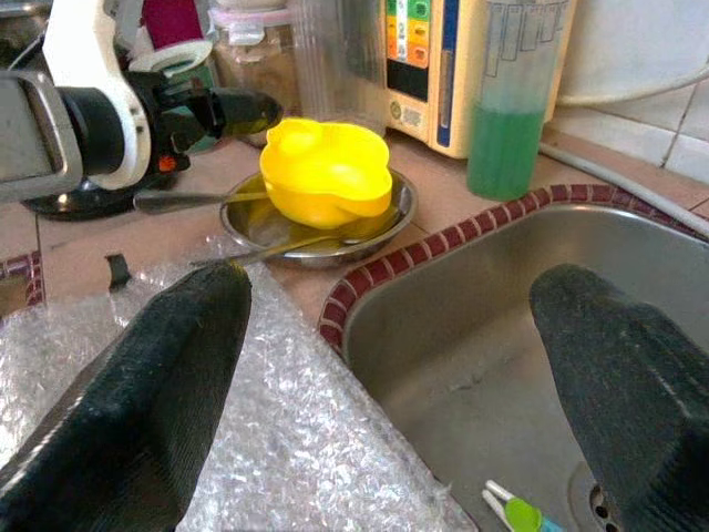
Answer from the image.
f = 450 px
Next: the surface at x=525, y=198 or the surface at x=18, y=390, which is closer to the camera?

the surface at x=18, y=390

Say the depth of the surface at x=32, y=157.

21 centimeters

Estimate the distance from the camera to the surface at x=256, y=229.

38 centimeters

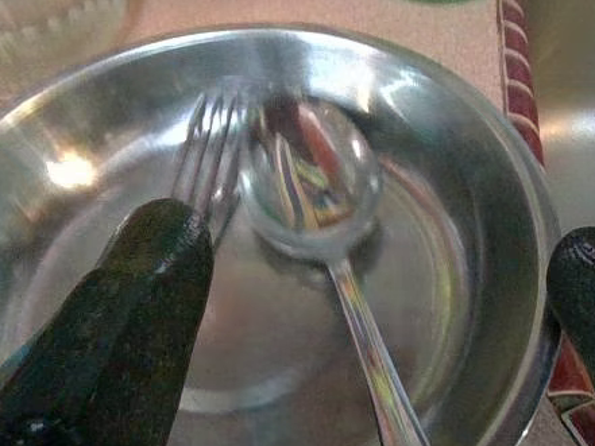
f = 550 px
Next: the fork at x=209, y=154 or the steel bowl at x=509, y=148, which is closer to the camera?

the steel bowl

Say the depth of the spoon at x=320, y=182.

16 centimeters

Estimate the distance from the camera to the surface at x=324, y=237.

15 centimeters

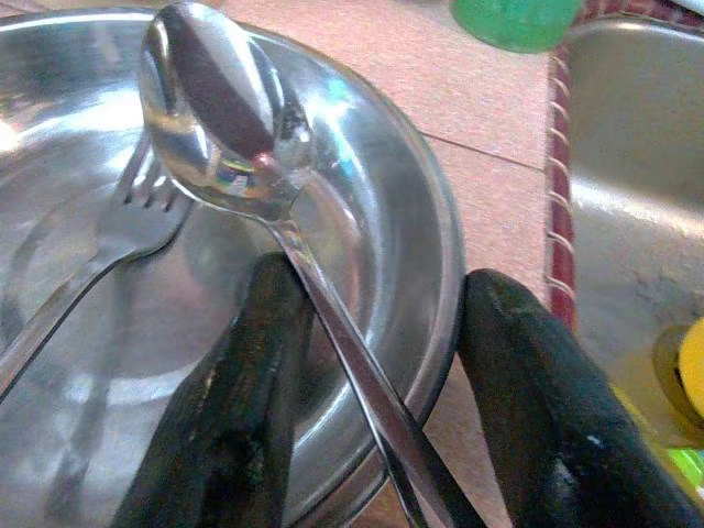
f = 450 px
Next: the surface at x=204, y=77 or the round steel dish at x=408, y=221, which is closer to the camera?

the surface at x=204, y=77

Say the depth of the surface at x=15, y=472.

10 centimeters

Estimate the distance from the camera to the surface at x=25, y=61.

14 centimeters

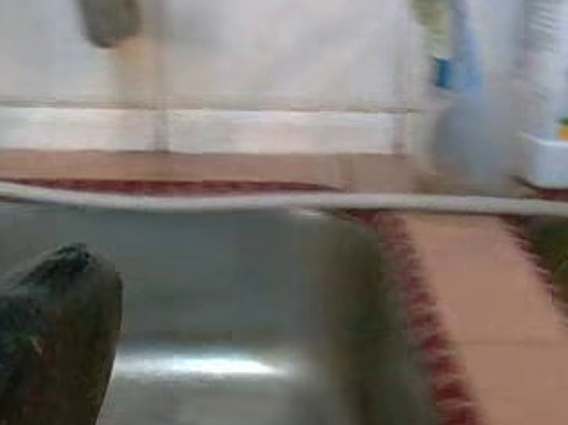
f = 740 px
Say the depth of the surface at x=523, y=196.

52 centimeters

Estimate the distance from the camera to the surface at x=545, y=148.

52 centimeters

